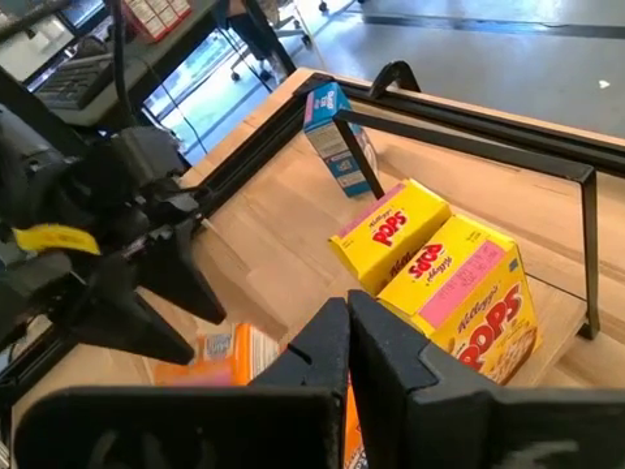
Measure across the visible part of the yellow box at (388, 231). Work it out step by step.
True size: about 7.1 cm
Edges: (349, 270), (429, 191)
Size in the image = sqrt((429 - 349)^2 + (270 - 191)^2) = 112 px
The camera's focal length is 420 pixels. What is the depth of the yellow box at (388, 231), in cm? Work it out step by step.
Distance from the camera = focal length * true size / size in the image = 420 * 7.1 / 112 = 26.6 cm
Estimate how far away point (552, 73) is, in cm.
182.0
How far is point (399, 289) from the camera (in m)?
0.230
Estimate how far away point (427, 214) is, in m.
0.260
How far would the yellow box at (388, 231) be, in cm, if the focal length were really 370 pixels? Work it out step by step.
Distance from the camera = focal length * true size / size in the image = 370 * 7.1 / 112 = 23.5 cm
